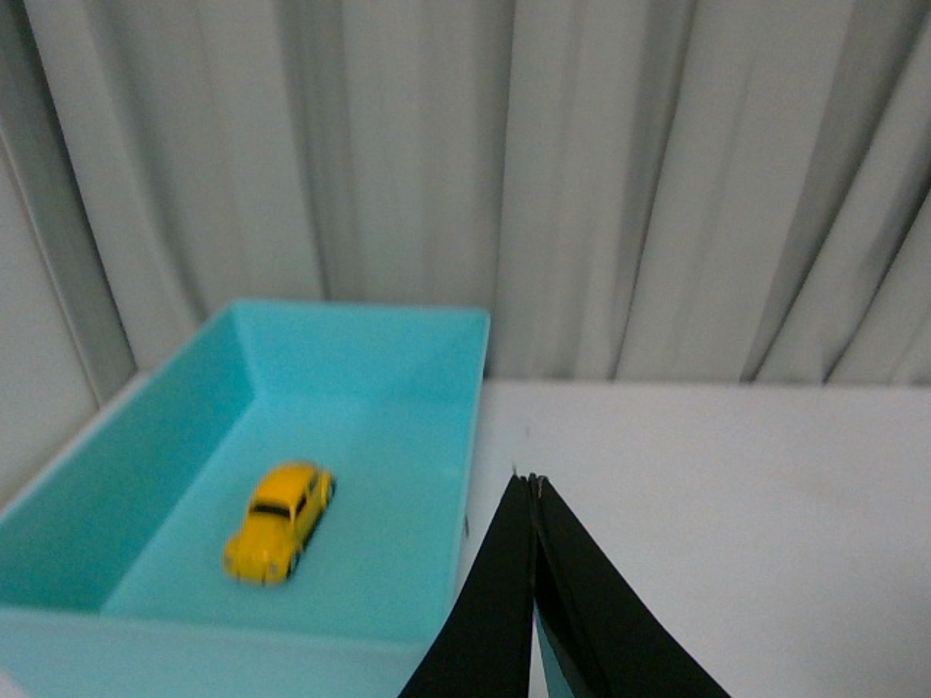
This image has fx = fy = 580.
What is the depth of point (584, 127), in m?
0.455
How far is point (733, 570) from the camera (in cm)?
40.8
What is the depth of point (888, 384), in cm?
59.1
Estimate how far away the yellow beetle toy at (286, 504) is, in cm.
38.8
